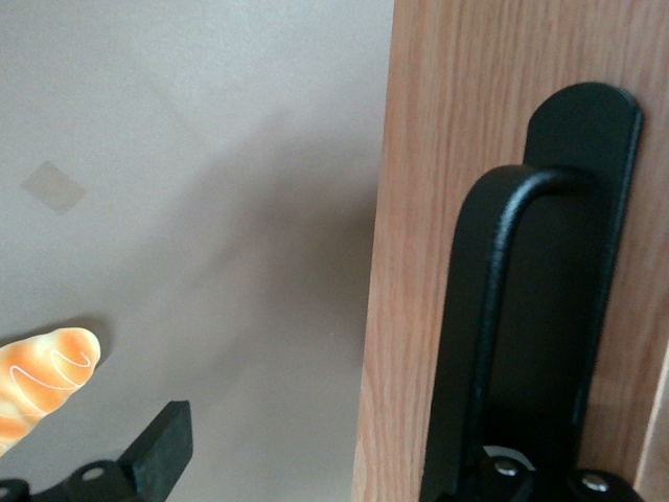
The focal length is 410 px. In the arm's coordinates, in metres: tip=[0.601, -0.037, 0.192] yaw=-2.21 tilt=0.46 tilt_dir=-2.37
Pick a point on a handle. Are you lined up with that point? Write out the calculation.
Handle: at (492, 313)
Where the gripper would land: (218, 272)
Gap right in the image ≈ 0.021 m
Gap up in the image ≈ 0.053 m, ignoring height (the point only appears below the landing spot because of the viewpoint)
Image right, in the arm's axes = (cos(yaw), sin(yaw)) = (cos(-2.21), sin(-2.21)) = (-0.597, -0.803)
Image up, in the arm's axes = (-sin(yaw), cos(yaw)) = (0.803, -0.597)
Move = gap right · image right + gap up · image up = 0.021 · (-0.597, -0.803) + 0.053 · (0.803, -0.597) = (0.030, -0.049) m
New position = tip + move = (0.601, -0.037) + (0.030, -0.049) = (0.631, -0.086) m
Distance to move = √(0.030² + (-0.049)²) = 0.057 m
Lined up (within 0.02 m)? 0.057 ≥ 0.02, so no
